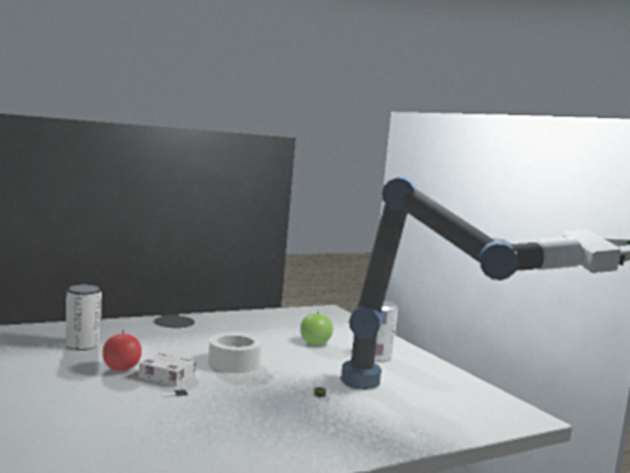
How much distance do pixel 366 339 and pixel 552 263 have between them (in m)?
0.37

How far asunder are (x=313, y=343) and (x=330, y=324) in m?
0.06

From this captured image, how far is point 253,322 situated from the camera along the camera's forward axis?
1.64m

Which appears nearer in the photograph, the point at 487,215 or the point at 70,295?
the point at 70,295

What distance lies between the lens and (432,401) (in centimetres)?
124.9

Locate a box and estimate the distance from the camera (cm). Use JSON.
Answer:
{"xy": [166, 369], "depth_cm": 120.4}

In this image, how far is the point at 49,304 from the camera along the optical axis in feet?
5.95

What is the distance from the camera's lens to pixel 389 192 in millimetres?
1214

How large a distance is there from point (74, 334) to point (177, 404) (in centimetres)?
33.2

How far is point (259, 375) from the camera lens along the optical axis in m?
1.30

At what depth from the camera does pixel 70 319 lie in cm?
133.0

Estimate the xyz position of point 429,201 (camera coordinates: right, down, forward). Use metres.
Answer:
(0.204, -0.062, 1.183)

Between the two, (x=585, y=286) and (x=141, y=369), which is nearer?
(x=141, y=369)

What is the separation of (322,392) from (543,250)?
46.3cm

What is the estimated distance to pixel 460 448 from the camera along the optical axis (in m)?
1.07

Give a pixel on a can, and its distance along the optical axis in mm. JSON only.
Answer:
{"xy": [83, 318], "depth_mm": 1327}

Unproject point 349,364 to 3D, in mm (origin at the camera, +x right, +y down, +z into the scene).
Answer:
(68, 252, 1301)

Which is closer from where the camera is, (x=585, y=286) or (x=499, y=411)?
(x=499, y=411)

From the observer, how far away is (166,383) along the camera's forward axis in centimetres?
120.8
